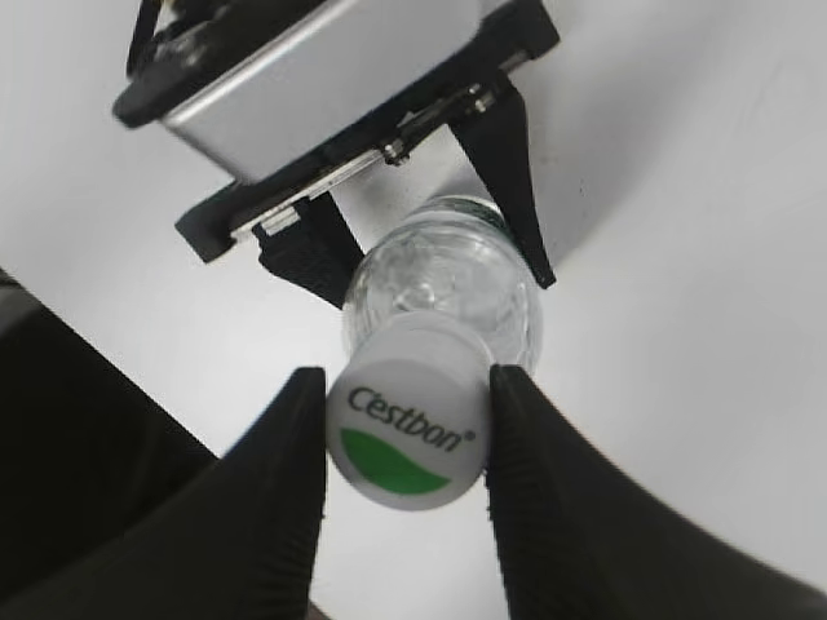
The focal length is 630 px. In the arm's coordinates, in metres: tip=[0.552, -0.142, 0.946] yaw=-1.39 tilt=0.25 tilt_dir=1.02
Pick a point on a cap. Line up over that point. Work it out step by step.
Cap: pixel (407, 430)
Spot straight below the gripper: (410, 418)
Offset right in the image ≈ 0.002 m
Offset up in the image ≈ 0.006 m
Image right, in the arm's axes = (cos(yaw), sin(yaw)) = (cos(-1.39), sin(-1.39)) = (0.180, -0.984)
Image up, in the arm's axes = (-sin(yaw), cos(yaw)) = (0.984, 0.180)
Move = offset right · image right + offset up · image up = 0.002 · (0.180, -0.984) + 0.006 · (0.984, 0.180) = (0.006, -0.001) m
Target = tip + move = (0.552, -0.142) + (0.006, -0.001) = (0.558, -0.143) m
Distance to move = √(0.006² + (-0.001)²) = 0.006 m
Already lined up (within 0.02 m)? 0.006 < 0.02, so yes
